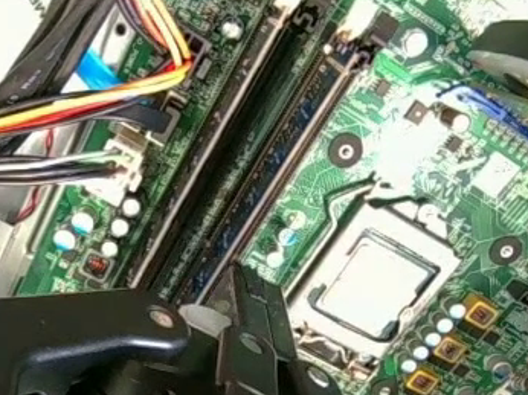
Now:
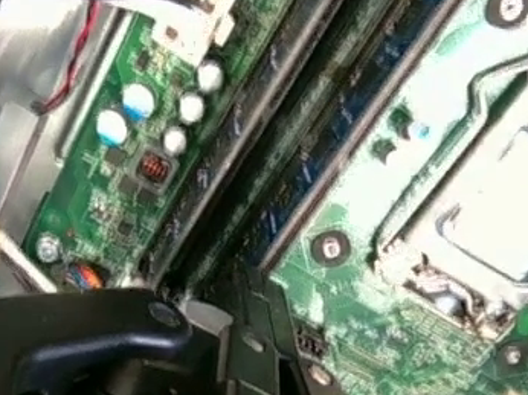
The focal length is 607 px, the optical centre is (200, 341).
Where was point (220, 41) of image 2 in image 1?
[133, 188]
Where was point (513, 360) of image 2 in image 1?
[384, 394]
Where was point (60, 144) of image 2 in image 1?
[30, 243]
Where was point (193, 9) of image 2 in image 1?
[109, 176]
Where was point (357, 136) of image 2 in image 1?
[243, 240]
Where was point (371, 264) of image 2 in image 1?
hidden
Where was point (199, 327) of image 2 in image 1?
on the gripper
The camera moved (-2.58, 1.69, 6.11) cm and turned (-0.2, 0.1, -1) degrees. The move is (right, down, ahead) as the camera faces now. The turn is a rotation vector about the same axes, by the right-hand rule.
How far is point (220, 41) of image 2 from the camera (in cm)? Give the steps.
Match in image 1: (133, 188)
Lens distortion: small
Without the rotation = (133, 188) rotated by (0.2, -0.1, 1) degrees = (135, 185)
Disparity in y = 185 - 41 = 144 px
Pixels from centre = 185 - 341 = -156 px
Depth = (focal length * move down - pixels from centre * move ahead) / disparity = (607 * 1.69 - (-156) * 6.11) / 144 = (1025.83 - (-953.16)) / 144 = 1978.99 / 144 = 13.7 cm
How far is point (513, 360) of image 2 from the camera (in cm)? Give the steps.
Match in image 1: (384, 394)
Lens distortion: small
Without the rotation = (384, 394) rotated by (0.2, -0.1, 1) degrees = (382, 395)
Disparity in x = 382 - 513 = -131 px
Pixels from centre = 382 - 200 = 182 px
Depth = (focal length * move right - pixels from centre * move ahead) / disparity = (607 * (-2.58) - 182 * 6.11) / (-131) = (-1566.06 - 1112.02) / (-131) = -2678.08 / (-131) = 20.4 cm
